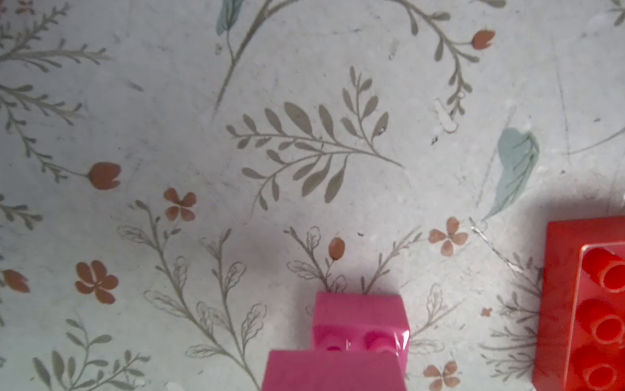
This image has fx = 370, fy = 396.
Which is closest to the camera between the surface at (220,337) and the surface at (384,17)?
the surface at (384,17)
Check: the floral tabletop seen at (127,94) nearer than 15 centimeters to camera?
yes
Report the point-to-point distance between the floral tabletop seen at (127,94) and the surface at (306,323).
~9.2 centimeters
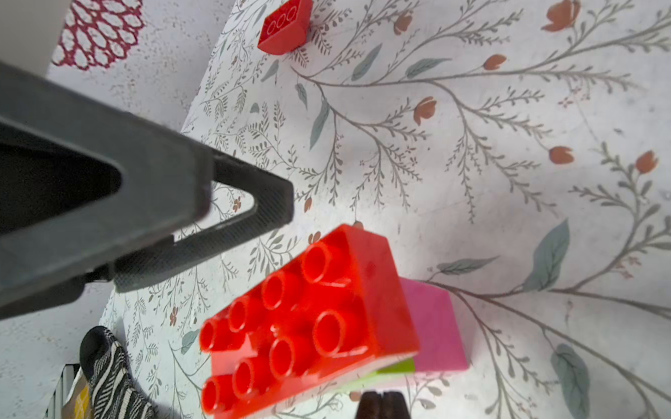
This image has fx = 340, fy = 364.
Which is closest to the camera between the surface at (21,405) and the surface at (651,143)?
the surface at (651,143)
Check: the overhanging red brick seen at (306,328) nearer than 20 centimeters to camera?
yes
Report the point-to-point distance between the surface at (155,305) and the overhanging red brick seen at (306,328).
~36.9 centimeters
